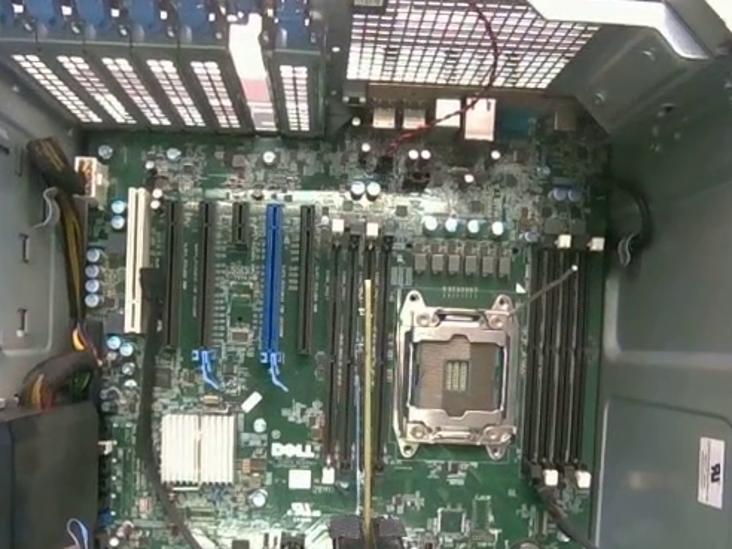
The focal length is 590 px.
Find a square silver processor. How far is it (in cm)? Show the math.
Location: (456, 377)
Edge pixels: (454, 444), (457, 309)
Span in pixels = √((457 − 454)² + (444 − 309)²) = 135 px
Actual span ≈ 8.4 cm
Distance from the camera = focal length × actual span ÷ span in pixels = 590 × 8.4 ÷ 135 = 36.7 cm
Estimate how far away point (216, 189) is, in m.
0.36
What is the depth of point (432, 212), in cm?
36.5
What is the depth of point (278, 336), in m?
0.36
